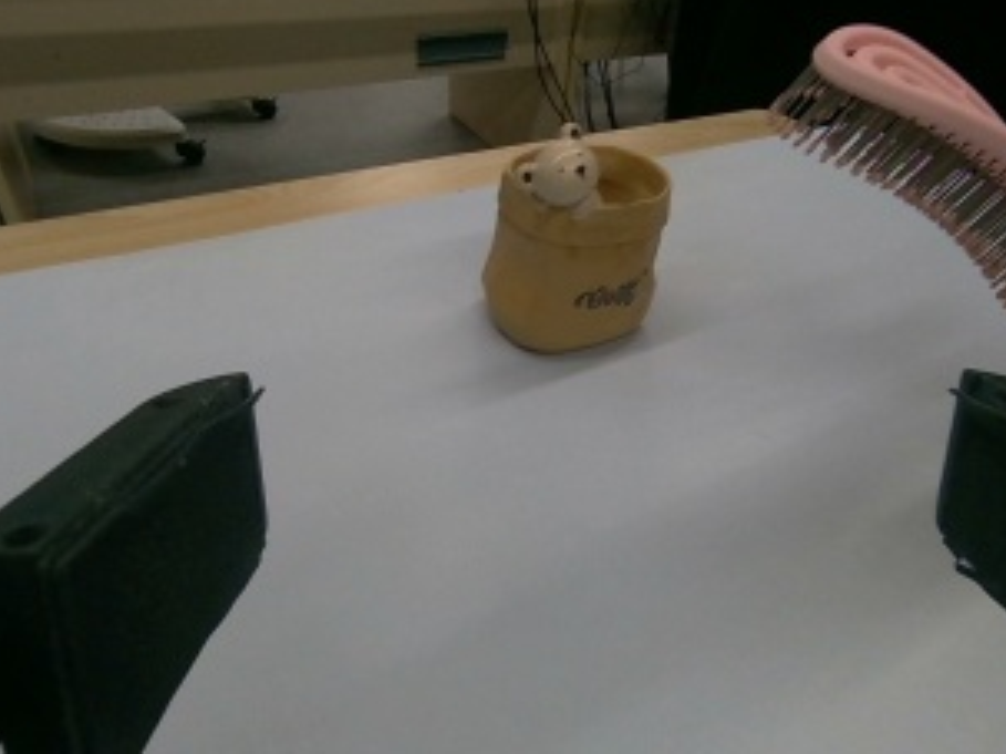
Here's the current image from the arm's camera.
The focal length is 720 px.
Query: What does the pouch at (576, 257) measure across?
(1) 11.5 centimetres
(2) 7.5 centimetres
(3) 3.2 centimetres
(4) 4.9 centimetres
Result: (2)
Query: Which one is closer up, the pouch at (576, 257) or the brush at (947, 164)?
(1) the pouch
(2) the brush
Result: (2)
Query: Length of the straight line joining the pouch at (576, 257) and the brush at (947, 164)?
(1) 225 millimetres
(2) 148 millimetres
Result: (2)
